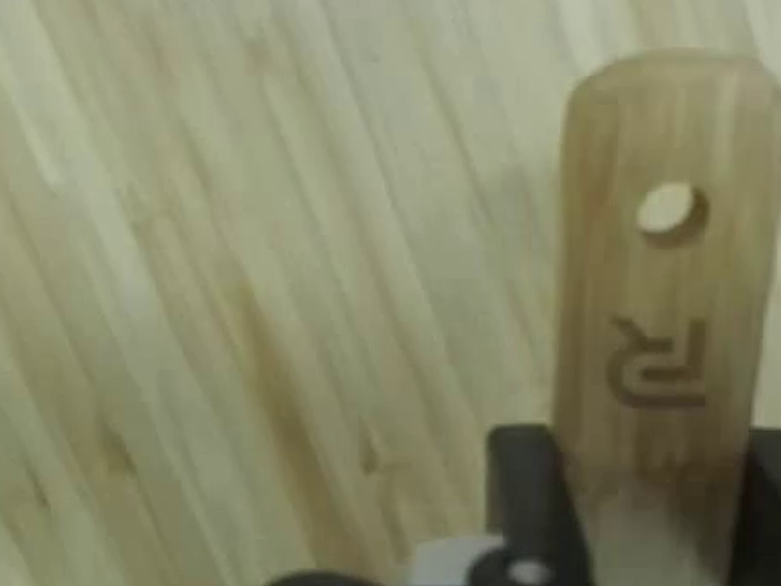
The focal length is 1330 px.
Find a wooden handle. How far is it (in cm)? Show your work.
Location: (677, 118)
Edge pixels: (555, 369), (752, 397)
Size in the image = sqrt((752 - 555)**2 + (397 - 369)**2) = 199 px
True size ~ 2.4 cm
Depth = focal length * true size / size in the image = 1330 * 2.4 / 199 = 16.0 cm
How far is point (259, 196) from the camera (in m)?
0.210
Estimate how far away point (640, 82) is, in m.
0.149
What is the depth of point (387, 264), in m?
0.213
